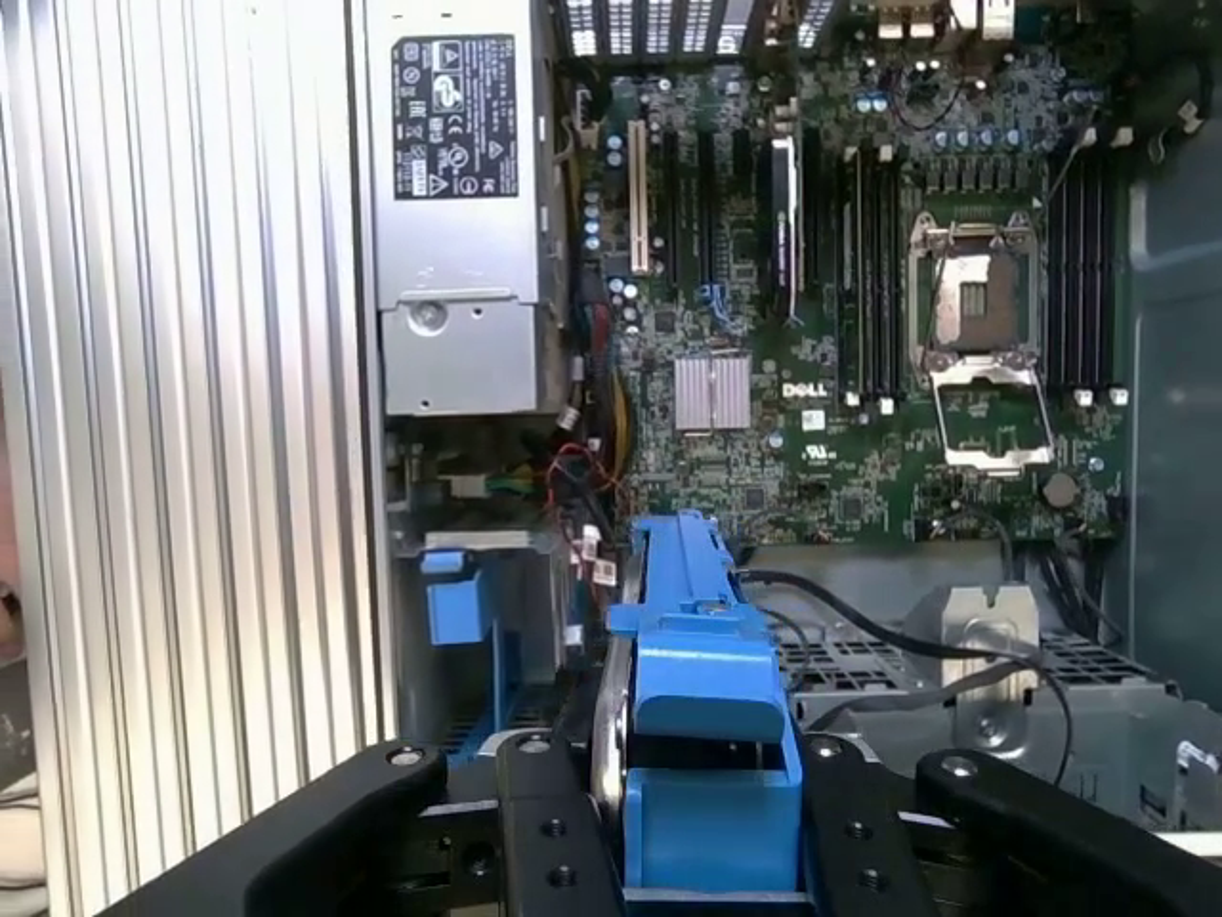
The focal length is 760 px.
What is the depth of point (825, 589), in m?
0.467
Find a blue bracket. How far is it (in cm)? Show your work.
Pixel: (701, 830)
Opposite edges: (633, 708), (785, 697)
Span in pixels = √((785 - 633)² + (708 - 697)²) = 152 px
Physical span ≈ 2.0 cm
Distance from the camera = focal length × physical span / span in pixels = 760 × 2.0 / 152 = 10.0 cm
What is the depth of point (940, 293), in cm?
44.5
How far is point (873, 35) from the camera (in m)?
0.433
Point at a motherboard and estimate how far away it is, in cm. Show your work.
Pixel: (863, 272)
Opposite edges: (850, 42), (865, 539)
Span in pixels = √((865 - 850)² + (539 - 42)²) = 497 px
Physical span ≈ 29.3 cm
Distance from the camera = focal length × physical span / span in pixels = 760 × 29.3 / 497 = 44.8 cm
